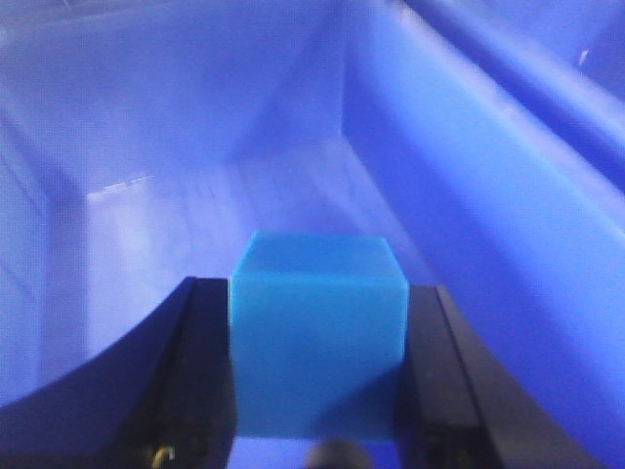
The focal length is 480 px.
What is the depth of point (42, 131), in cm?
41.5
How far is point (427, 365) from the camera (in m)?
0.08
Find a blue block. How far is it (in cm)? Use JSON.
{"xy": [319, 302], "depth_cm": 9.0}
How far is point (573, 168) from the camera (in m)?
0.23
